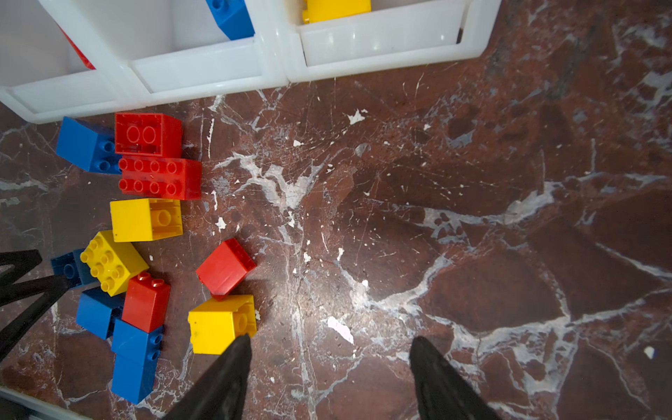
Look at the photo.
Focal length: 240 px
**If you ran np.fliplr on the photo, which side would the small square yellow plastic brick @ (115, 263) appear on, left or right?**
right

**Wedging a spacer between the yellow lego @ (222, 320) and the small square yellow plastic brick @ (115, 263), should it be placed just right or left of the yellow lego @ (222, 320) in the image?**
left

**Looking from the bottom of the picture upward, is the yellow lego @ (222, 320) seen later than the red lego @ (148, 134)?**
no

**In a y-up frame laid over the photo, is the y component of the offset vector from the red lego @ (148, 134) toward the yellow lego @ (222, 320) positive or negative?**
negative

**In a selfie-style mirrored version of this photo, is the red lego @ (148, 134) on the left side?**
no

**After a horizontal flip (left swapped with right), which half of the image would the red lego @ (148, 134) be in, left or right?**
right

